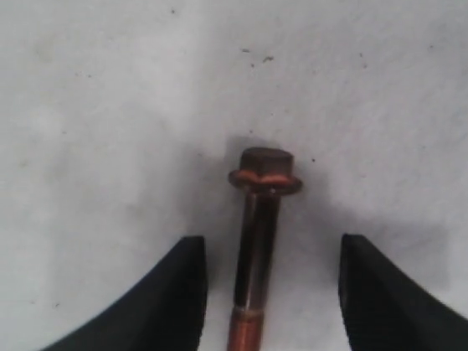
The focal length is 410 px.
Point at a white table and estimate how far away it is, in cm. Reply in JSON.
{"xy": [109, 80], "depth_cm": 11.8}
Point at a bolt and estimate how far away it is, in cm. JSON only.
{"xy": [256, 248], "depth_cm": 11.5}
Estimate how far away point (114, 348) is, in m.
0.066
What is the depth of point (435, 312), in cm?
7.7
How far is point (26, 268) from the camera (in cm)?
12.4
